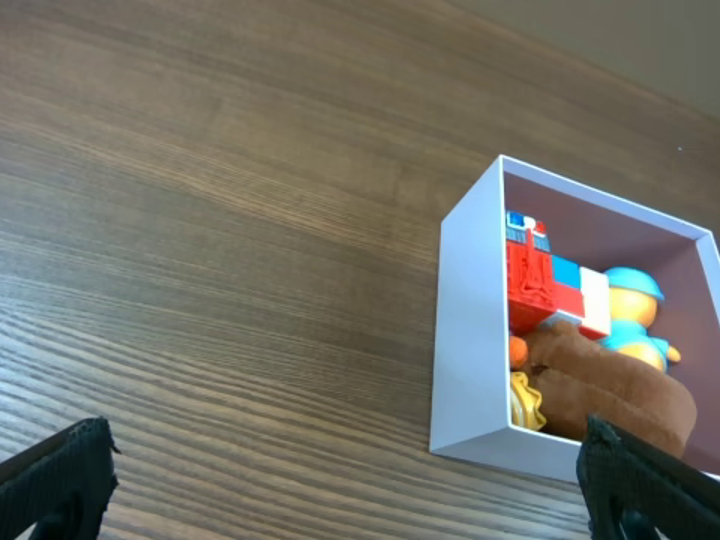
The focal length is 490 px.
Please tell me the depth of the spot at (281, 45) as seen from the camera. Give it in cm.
~46.3 centimetres.
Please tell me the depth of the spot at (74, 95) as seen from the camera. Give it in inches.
~14.3 inches.
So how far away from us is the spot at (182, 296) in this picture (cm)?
~31.9 centimetres.
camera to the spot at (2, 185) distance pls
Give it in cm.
~31.3 centimetres.
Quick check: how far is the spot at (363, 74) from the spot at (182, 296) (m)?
~0.292 metres.
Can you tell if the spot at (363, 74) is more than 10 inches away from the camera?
Yes.
